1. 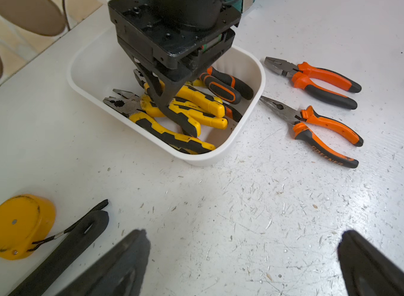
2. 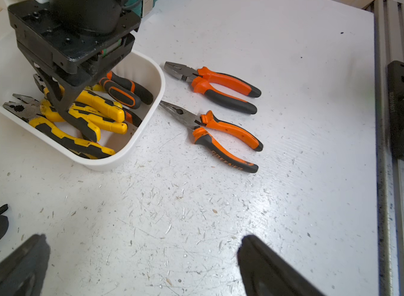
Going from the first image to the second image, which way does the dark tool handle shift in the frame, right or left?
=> Left.
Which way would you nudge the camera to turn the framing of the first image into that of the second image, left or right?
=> Right.
